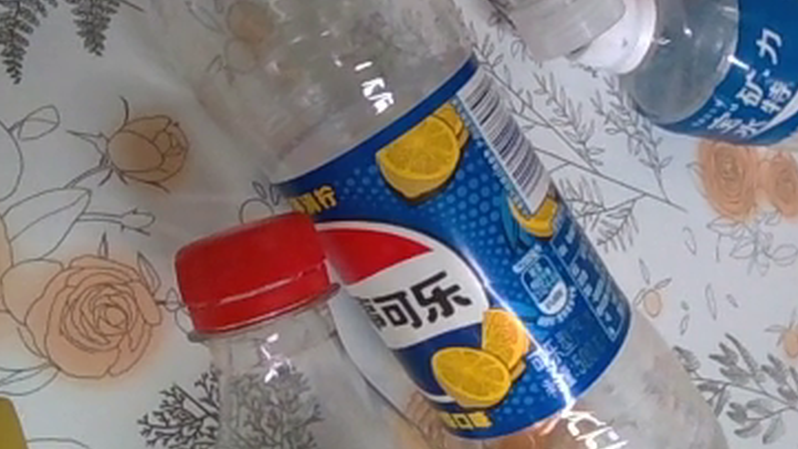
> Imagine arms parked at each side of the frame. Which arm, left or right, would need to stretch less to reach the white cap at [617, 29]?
right
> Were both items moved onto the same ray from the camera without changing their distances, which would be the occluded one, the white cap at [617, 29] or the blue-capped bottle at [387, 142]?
the white cap
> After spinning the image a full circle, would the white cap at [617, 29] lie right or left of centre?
right
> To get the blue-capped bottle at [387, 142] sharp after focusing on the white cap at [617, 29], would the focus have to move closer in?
yes
